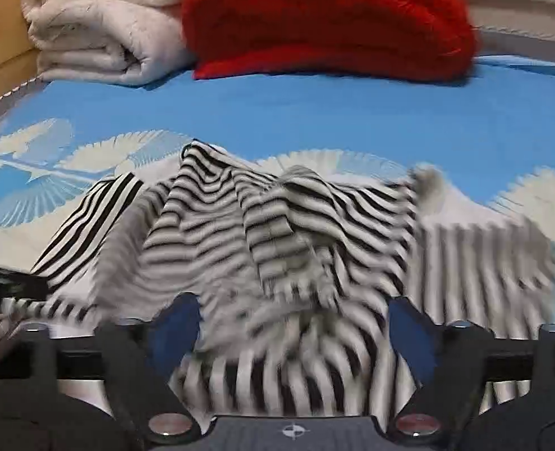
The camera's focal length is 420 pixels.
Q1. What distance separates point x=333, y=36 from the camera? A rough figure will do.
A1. 73 centimeters.

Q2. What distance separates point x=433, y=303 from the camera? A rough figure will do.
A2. 28 centimeters.

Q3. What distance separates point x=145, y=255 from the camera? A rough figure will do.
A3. 35 centimeters.

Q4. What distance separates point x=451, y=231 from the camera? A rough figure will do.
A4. 33 centimeters.

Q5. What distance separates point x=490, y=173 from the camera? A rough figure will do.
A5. 46 centimeters.

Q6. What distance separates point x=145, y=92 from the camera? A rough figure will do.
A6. 85 centimeters.

